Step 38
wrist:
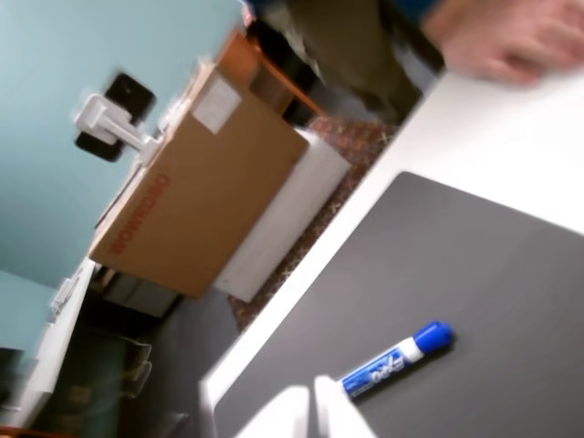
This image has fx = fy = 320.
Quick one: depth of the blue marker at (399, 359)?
Approximately 24.5 cm.
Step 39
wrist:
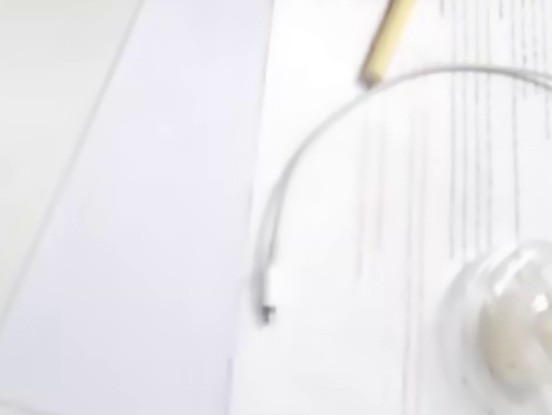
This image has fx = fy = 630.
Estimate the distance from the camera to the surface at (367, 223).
28.8 cm, roughly.
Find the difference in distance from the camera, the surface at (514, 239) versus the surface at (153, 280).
Around 7.6 cm, I think.
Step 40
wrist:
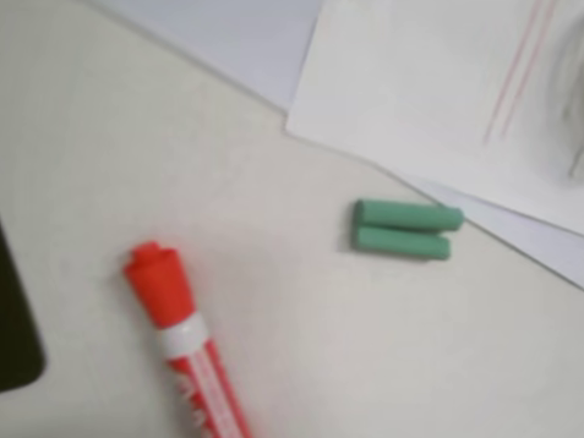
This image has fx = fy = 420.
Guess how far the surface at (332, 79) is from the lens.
I'd say 16.2 cm.
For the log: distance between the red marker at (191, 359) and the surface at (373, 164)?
Estimated: 10.2 cm.
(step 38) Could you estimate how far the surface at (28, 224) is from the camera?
Maybe 242.3 cm.
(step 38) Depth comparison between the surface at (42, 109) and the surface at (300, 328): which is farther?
It would be the surface at (42, 109).
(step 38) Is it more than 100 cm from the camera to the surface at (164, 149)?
Nope.
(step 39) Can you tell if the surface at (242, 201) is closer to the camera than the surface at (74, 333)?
Nope.
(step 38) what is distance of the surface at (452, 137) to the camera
The camera is 32.5 cm from the surface at (452, 137).
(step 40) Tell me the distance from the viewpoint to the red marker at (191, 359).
Around 15.4 cm.
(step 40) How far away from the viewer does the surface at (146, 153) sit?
Close to 15.6 cm.
